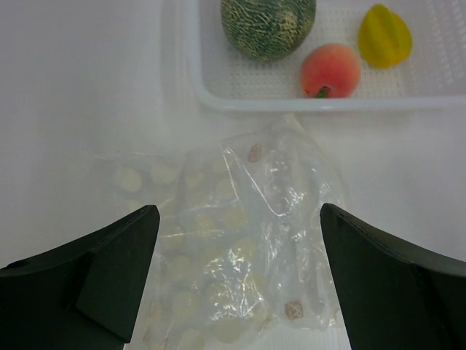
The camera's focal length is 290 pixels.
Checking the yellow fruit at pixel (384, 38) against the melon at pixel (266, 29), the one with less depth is the melon.
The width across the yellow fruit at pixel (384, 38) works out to 8.1 cm.
